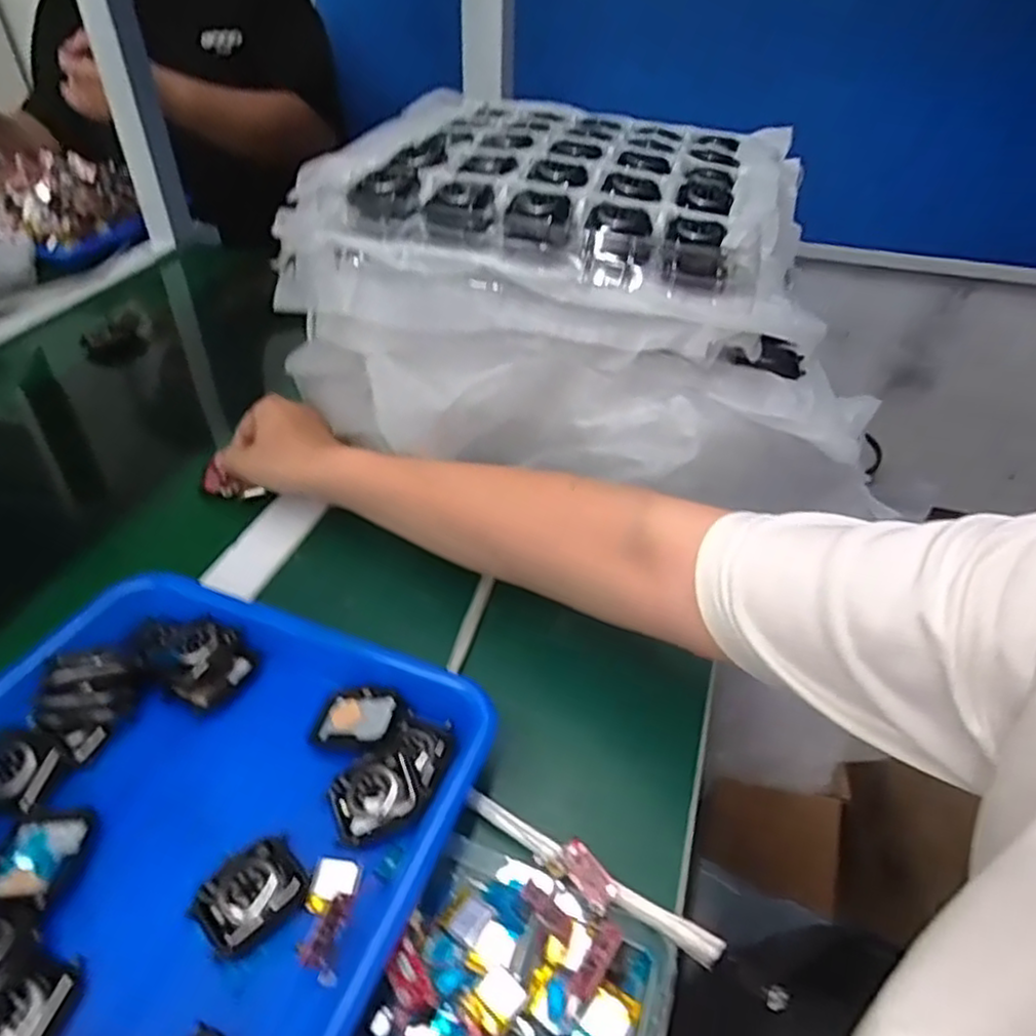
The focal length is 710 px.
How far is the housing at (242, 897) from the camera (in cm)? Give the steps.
Edges: (200, 929), (301, 864)
Physical span ~ 5.1 cm
Apparent span = sqrt((301 - 200)**2 + (929 - 864)**2) = 120 px
Depth = focal length * physical span / apparent span = 710 * 5.1 / 120 = 30.2 cm
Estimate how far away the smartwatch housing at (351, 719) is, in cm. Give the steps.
Edges: (319, 717), (397, 717)
Physical span ~ 4.0 cm
Apparent span = 397 - 319 = 78 px
Depth = focal length * physical span / apparent span = 710 * 4.0 / 78 = 36.4 cm
